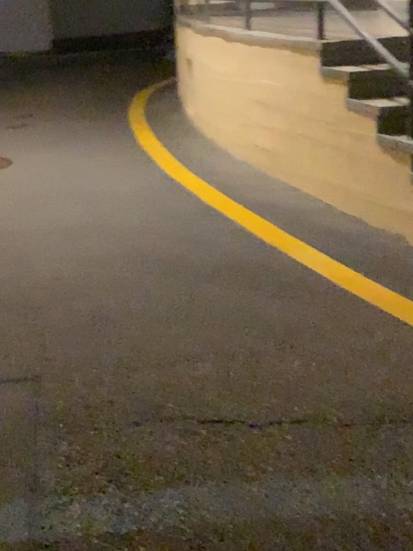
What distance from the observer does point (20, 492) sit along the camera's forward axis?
9.27ft

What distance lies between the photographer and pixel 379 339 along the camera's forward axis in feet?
12.3

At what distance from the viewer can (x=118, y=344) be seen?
3770 mm

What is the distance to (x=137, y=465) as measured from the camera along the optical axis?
295cm

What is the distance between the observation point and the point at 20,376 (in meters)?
3.52

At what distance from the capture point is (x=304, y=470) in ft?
9.60

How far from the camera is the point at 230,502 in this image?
2778 millimetres

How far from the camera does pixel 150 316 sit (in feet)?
13.3
